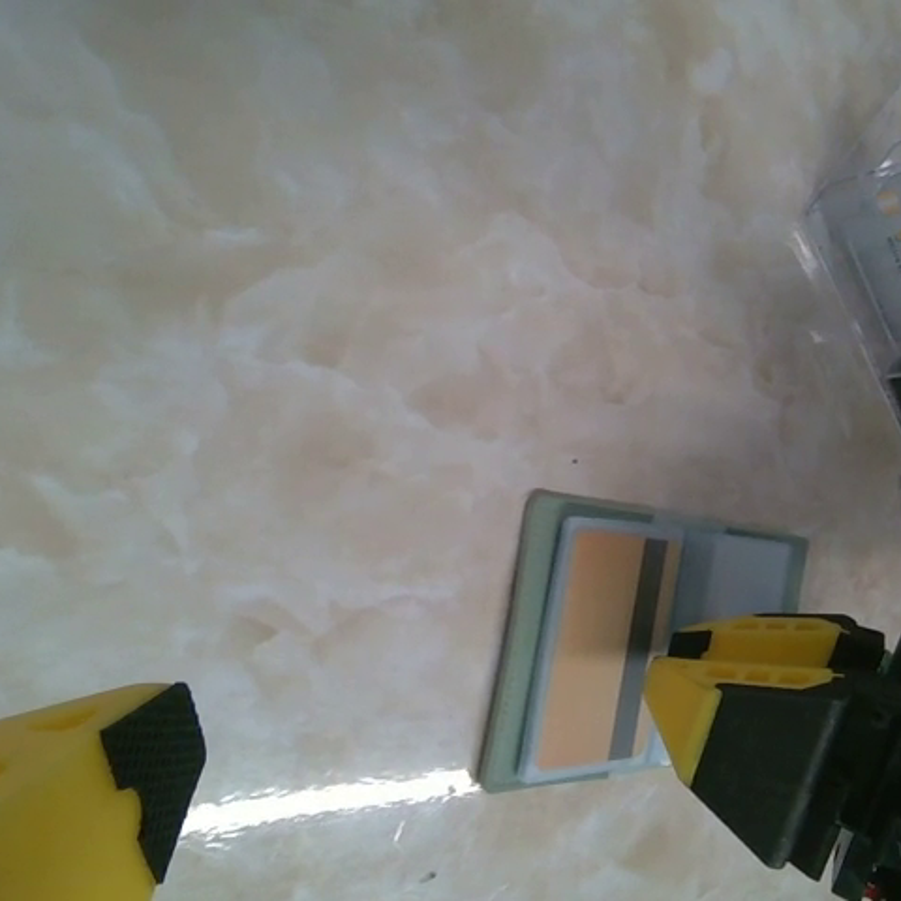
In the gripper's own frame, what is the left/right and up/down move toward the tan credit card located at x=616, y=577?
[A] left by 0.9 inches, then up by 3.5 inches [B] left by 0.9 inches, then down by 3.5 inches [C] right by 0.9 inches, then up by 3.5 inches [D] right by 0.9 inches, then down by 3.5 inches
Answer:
[D] right by 0.9 inches, then down by 3.5 inches
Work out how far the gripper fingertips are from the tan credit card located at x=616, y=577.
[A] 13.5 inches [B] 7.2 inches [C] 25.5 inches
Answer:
[B] 7.2 inches
